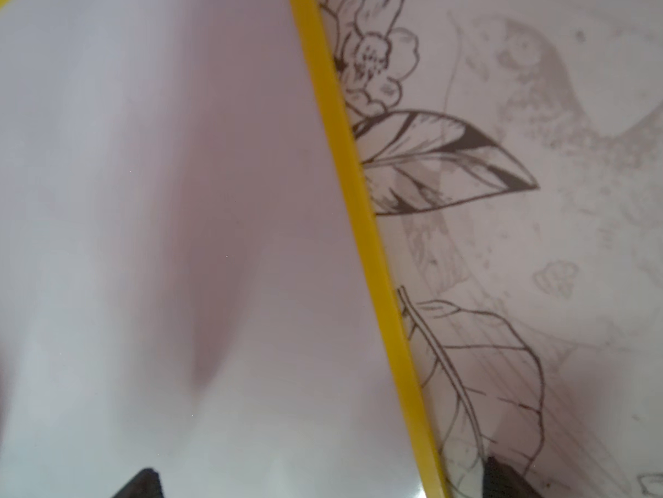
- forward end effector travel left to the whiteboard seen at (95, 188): 0.054 m.
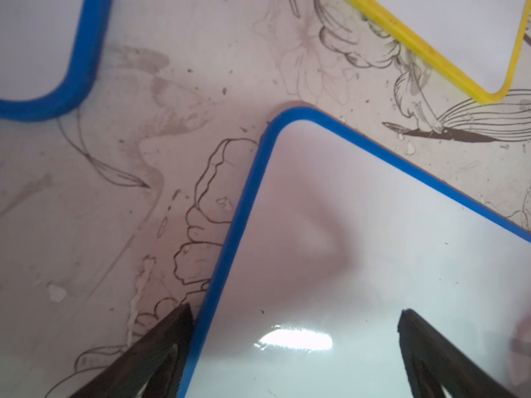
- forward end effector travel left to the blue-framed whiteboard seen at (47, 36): 0.029 m.
